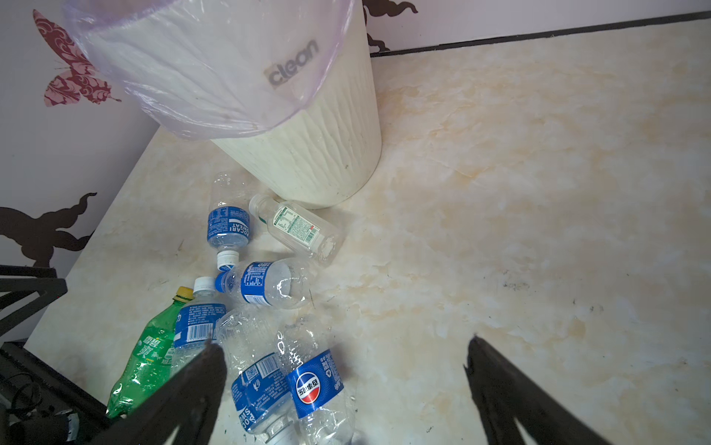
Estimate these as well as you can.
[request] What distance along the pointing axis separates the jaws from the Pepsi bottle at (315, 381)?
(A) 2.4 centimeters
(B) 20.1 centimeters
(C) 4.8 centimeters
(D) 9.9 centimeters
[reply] D
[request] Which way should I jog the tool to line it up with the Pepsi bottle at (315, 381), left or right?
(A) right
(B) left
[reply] B
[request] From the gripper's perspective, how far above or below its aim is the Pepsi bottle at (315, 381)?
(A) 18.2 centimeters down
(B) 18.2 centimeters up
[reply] A
